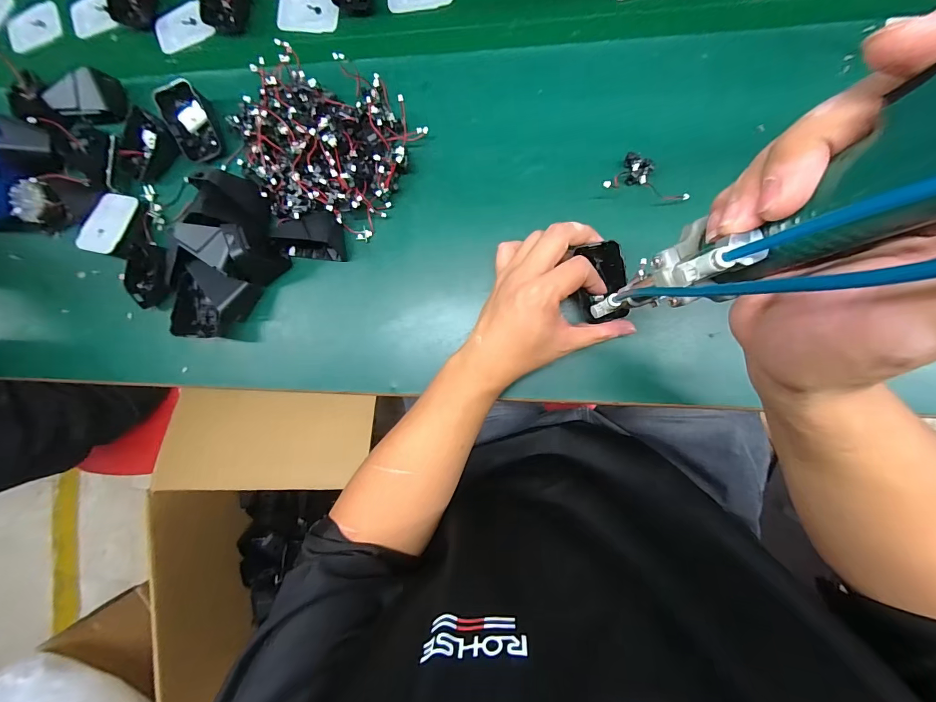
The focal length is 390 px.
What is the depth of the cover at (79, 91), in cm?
43.5
